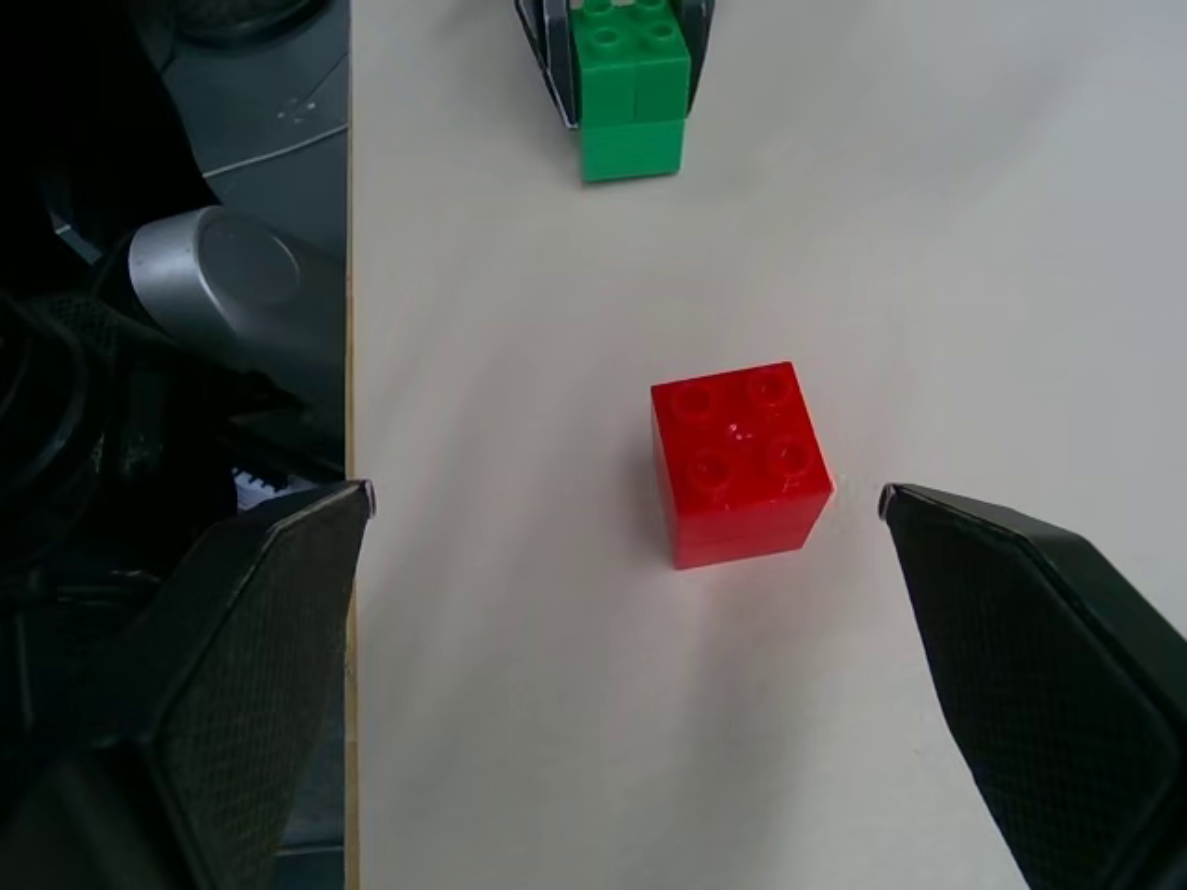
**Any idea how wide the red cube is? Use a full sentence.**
The width across the red cube works out to 32 mm.

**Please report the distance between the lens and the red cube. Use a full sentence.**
From where the picture was taken, the red cube is about 143 mm away.

